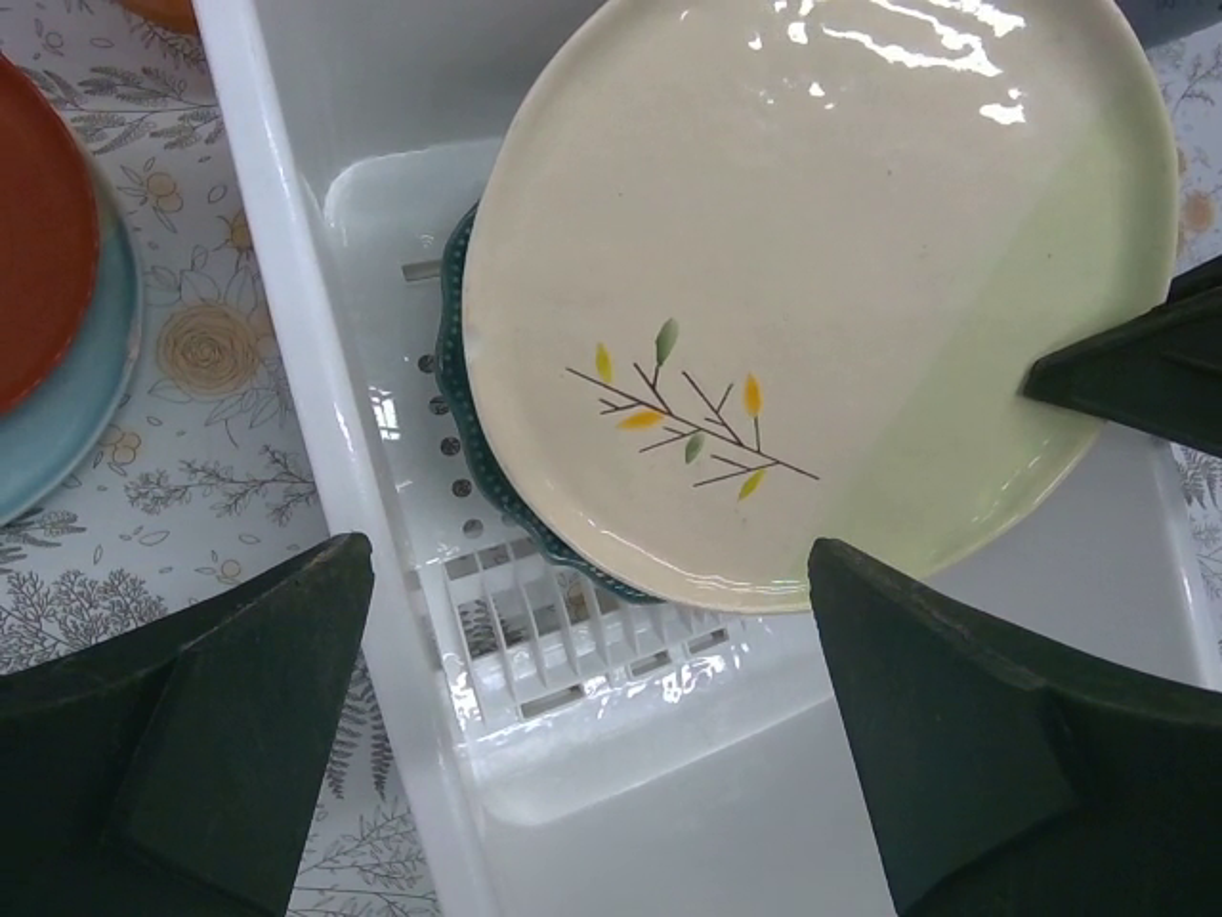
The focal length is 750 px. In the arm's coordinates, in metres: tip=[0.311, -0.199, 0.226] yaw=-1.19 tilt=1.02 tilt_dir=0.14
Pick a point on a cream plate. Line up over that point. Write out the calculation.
Cream plate: at (783, 247)
Where the gripper would land: (436, 546)
Offset right in the picture ≈ 0.074 m
Offset up in the picture ≈ 0.088 m
Picture right, in the arm's axes = (cos(yaw), sin(yaw)) = (cos(-1.19), sin(-1.19)) = (0.372, -0.928)
Picture up, in the arm's axes = (-sin(yaw), cos(yaw)) = (0.928, 0.372)
Move = offset right × picture right + offset up × picture up = 0.074 × (0.372, -0.928) + 0.088 × (0.928, 0.372) = (0.109, -0.036) m
Goal = tip + move = (0.311, -0.199) + (0.109, -0.036) = (0.420, -0.235) m
Length of the move = √(0.109² + (-0.036)²) = 0.115 m
Lined up before moving (within 0.02 m)? 0.115 ≥ 0.02, so no
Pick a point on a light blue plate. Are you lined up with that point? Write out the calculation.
Light blue plate: at (58, 425)
Where the gripper would land: (436, 546)
Offset right in the picture ≈ -0.145 m
Offset up in the picture ≈ 0.046 m
Picture right, in the arm's axes = (cos(yaw), sin(yaw)) = (cos(-1.19), sin(-1.19)) = (0.372, -0.928)
Picture up, in the arm's axes = (-sin(yaw), cos(yaw)) = (0.928, 0.372)
Move = offset right × picture right + offset up × picture up = -0.145 × (0.372, -0.928) + 0.046 × (0.928, 0.372) = (-0.011, 0.152) m
Goal = tip + move = (0.311, -0.199) + (-0.011, 0.152) = (0.300, -0.047) m
Length of the move = √((-0.011)² + 0.152²) = 0.152 m
Lined up (within 0.02 m)? 0.152 ≥ 0.02, so no
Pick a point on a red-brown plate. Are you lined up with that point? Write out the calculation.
Red-brown plate: at (48, 211)
Where the gripper would land: (436, 546)
Offset right in the picture ≈ -0.151 m
Offset up in the picture ≈ 0.127 m
Picture right, in the arm's axes = (cos(yaw), sin(yaw)) = (cos(-1.19), sin(-1.19)) = (0.372, -0.928)
Picture up, in the arm's axes = (-sin(yaw), cos(yaw)) = (0.928, 0.372)
Move = offset right × picture right + offset up × picture up = -0.151 × (0.372, -0.928) + 0.127 × (0.928, 0.372) = (0.062, 0.187) m
Goal = tip + move = (0.311, -0.199) + (0.062, 0.187) = (0.373, -0.012) m
Length of the move = √(0.062² + 0.187²) = 0.197 m
Lined up (within 0.02 m)? 0.197 ≥ 0.02, so no
